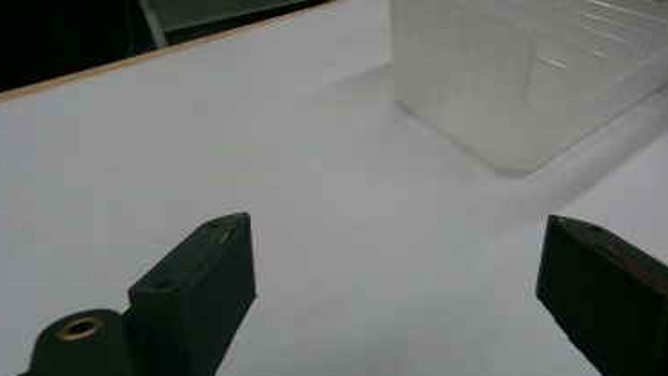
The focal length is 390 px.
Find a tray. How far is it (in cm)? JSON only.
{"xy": [552, 72], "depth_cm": 21.9}
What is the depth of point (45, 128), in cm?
30.2
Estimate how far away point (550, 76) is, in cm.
22.1
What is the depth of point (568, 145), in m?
0.26
